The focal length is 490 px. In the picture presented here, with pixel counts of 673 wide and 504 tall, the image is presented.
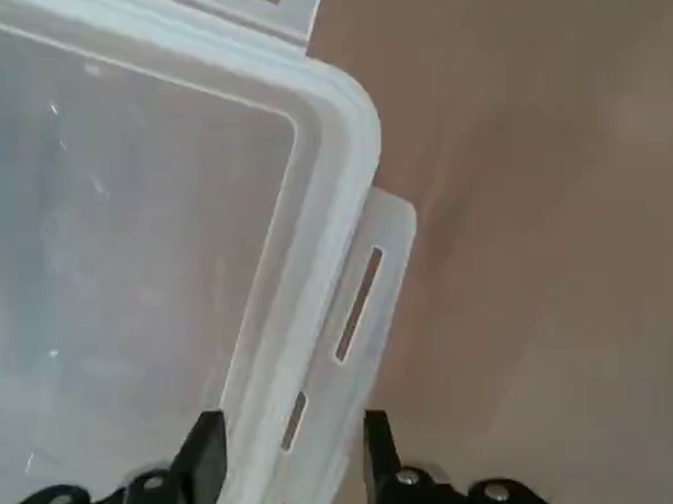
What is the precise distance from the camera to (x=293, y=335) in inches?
6.69

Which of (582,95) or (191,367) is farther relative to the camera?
(191,367)

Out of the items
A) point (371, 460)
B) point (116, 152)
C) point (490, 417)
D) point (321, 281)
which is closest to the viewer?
point (371, 460)

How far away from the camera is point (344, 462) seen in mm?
245

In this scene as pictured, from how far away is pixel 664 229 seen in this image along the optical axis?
0.243 metres

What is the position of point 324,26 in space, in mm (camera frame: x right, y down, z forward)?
(-5, -91, 198)

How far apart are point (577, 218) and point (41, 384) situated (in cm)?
27.1

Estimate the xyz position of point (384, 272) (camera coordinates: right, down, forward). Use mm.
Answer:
(21, 9, 216)

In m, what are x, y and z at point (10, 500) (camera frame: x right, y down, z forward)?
(-0.170, 0.130, 0.248)

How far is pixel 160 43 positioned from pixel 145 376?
0.157 m

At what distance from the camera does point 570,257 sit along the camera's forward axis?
0.242 m

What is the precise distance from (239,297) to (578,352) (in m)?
0.179

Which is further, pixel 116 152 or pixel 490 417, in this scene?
pixel 490 417

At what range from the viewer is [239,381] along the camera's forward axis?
24.4cm

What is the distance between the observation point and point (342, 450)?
210mm

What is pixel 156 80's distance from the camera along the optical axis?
0.195 m

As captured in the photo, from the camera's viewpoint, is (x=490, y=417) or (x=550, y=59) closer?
(x=550, y=59)

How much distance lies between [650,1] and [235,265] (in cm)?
21.1

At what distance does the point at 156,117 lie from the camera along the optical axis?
0.202 meters

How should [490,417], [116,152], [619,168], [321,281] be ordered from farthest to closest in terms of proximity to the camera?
[490,417]
[619,168]
[116,152]
[321,281]

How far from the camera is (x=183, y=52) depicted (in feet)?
0.539

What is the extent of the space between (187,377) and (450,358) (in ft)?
0.437

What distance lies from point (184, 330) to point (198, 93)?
0.359ft
